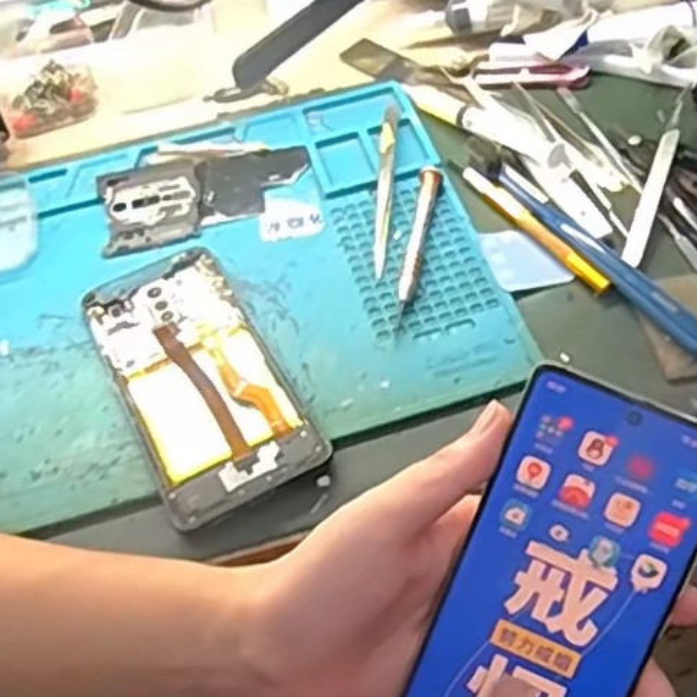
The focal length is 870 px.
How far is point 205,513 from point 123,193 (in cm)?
22.4

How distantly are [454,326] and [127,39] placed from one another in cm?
33.6

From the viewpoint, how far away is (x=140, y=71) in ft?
2.015

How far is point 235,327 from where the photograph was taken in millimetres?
431

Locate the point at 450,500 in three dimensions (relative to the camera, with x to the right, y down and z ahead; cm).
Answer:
(3.5, 5.2, 29.7)

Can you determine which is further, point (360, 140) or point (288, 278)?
point (360, 140)

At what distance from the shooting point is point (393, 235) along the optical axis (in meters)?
0.467

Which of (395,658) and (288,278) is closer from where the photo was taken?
(395,658)

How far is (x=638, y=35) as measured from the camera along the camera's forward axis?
1.715ft

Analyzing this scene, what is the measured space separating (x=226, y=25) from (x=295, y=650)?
1.563 ft

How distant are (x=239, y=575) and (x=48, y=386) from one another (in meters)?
0.171

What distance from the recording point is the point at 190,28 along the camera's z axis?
0.621 m

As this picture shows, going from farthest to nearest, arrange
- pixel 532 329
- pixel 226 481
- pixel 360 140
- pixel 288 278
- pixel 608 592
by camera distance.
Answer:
pixel 360 140, pixel 288 278, pixel 532 329, pixel 226 481, pixel 608 592

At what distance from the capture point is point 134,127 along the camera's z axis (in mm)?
590

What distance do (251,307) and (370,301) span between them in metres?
0.061

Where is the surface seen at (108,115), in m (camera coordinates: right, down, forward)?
(-0.158, -0.154, 0.593)

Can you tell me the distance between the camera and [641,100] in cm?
51.2

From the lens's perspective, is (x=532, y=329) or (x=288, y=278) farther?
(x=288, y=278)

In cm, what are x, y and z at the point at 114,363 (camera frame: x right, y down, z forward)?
(-11.3, 0.7, 43.1)

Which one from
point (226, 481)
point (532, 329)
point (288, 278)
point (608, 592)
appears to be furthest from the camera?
point (288, 278)

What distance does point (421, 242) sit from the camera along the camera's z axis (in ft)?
1.504

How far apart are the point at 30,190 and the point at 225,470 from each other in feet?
0.786

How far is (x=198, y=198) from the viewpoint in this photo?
50.2 cm
